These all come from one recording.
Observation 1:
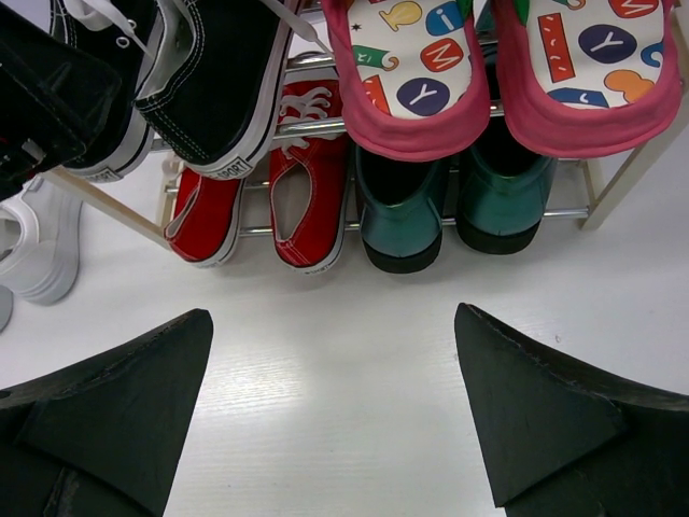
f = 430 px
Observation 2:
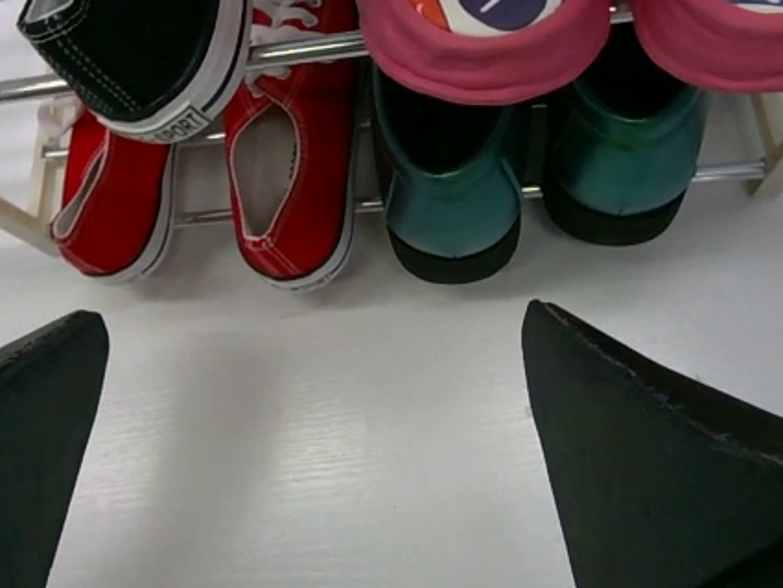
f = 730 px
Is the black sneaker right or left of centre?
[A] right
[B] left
B
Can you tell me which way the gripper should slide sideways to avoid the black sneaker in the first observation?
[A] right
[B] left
A
